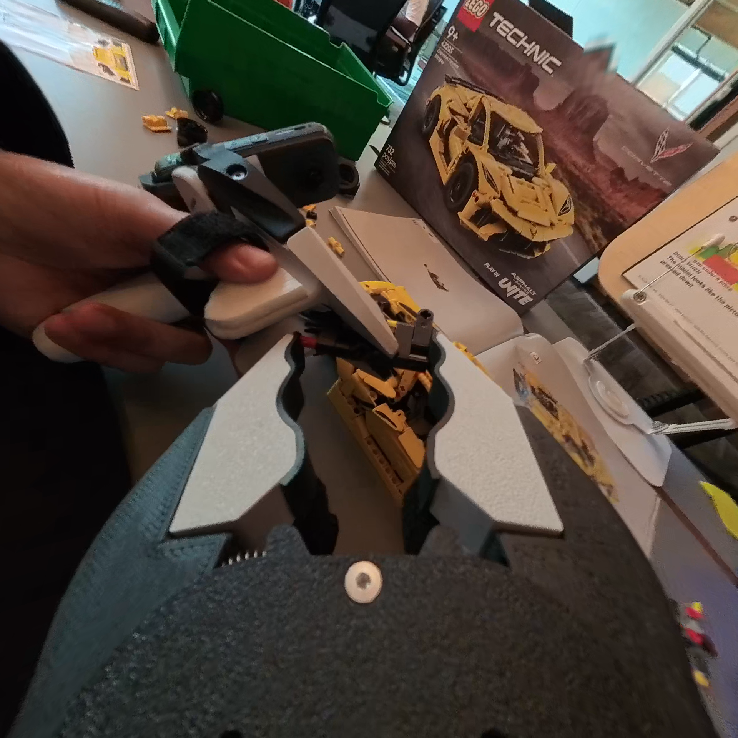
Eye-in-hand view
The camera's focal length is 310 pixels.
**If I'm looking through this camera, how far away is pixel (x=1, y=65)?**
Approximately 127 millimetres.

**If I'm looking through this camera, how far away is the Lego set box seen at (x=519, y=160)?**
Approximately 434 millimetres.

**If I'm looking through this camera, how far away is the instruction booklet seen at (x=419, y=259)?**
Approximately 443 millimetres.

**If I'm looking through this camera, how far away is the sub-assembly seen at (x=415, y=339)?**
Approximately 132 millimetres.

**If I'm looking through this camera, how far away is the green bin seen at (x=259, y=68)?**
Approximately 387 millimetres.

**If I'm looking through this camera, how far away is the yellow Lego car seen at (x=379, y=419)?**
Approximately 211 millimetres.

